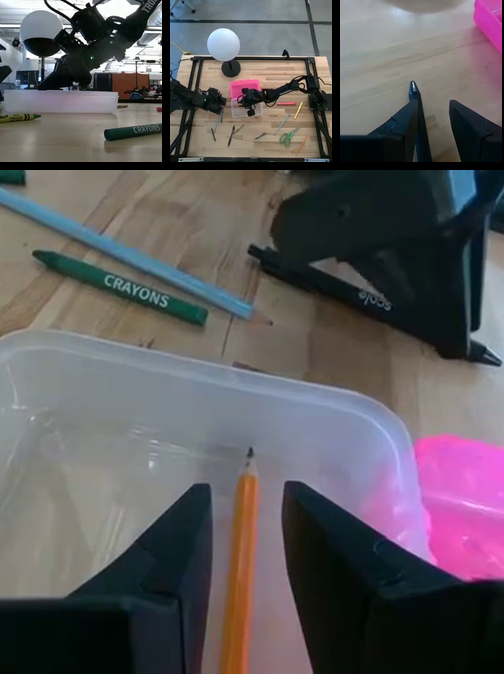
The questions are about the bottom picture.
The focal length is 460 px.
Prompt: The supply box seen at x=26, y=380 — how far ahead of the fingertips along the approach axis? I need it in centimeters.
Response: 5.1 cm

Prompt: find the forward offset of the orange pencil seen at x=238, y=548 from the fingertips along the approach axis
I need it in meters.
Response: 0.025 m

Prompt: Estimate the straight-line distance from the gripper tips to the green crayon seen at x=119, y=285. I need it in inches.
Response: 5.4 in

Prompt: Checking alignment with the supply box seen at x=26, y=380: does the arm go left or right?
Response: left

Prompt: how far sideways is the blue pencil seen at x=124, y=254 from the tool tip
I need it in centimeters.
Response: left: 4.9 cm

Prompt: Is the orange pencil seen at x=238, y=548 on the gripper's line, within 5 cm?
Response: yes

